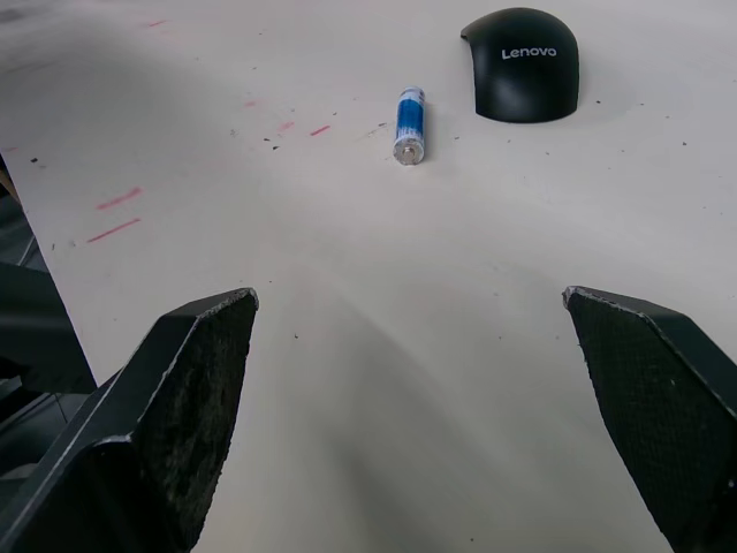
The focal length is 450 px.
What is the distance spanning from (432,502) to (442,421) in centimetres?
2.1

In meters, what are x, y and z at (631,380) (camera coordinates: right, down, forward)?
(0.045, 0.019, 0.077)

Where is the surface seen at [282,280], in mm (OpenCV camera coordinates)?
(-31, 4, 163)

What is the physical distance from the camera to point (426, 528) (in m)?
0.106

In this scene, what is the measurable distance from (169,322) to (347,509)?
0.225 ft

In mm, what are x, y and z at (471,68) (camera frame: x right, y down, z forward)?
(59, -114, 254)

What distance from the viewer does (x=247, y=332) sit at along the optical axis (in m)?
0.096

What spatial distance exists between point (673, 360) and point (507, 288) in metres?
0.084

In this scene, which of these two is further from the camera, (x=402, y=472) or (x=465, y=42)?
(x=465, y=42)

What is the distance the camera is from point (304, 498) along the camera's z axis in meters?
0.110

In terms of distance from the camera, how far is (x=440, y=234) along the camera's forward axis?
0.173m

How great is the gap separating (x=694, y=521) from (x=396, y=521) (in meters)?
0.065

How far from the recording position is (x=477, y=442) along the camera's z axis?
0.117 m

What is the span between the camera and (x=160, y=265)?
0.579ft

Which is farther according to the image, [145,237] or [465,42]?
[465,42]

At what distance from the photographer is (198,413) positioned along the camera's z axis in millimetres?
69

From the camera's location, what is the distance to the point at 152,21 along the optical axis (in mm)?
358

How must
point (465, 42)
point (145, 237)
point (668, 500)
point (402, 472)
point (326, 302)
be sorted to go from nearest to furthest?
point (668, 500), point (402, 472), point (326, 302), point (145, 237), point (465, 42)

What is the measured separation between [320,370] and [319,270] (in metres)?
0.043

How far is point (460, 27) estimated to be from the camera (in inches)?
11.26

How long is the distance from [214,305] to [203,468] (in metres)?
0.027

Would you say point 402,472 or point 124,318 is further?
point 124,318

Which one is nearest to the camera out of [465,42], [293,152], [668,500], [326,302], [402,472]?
[668,500]
